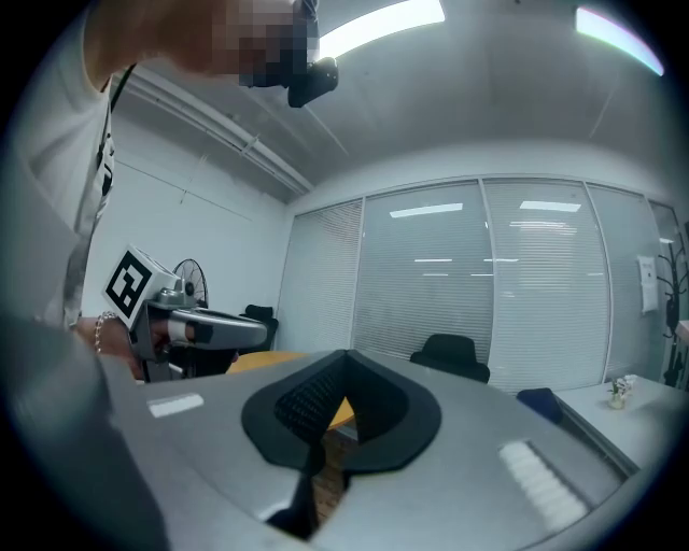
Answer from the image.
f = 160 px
**which of the chair at (450, 356) and point (431, 291) does the camera see from farther away**
Point (431, 291).

**is point (426, 203) further away than 0.9 meters from cam
Answer yes or no.**
Yes.

**Distance from camera to point (450, 168): does it exceed 2 meters? Answer yes or no.**
No.

**Determine whether point (425, 203) is located at a distance greater than 3 meters from the camera. Answer yes or no.**
No.

**Distance of point (308, 243) from the lens?**
1.91 meters.

**What's the depth to point (369, 230)?**
1.50 meters.

**How far from the camera would you say point (381, 260) is?**
1.38 meters.

